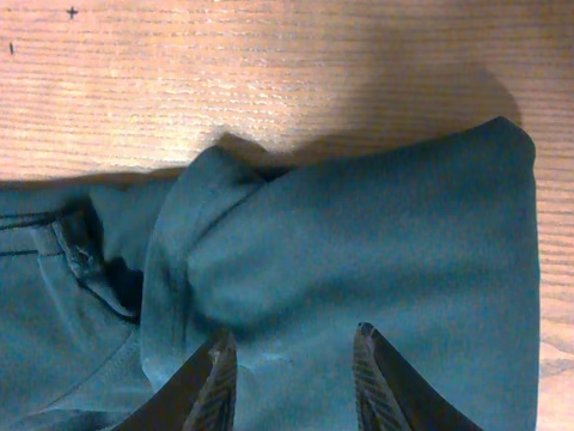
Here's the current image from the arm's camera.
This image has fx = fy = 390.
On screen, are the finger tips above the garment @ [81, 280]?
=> no
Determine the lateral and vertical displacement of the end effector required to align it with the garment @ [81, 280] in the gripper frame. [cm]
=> left by 11.1 cm and down by 4.6 cm
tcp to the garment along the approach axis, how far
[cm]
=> roughly 9.8 cm
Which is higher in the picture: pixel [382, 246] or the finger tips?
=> pixel [382, 246]
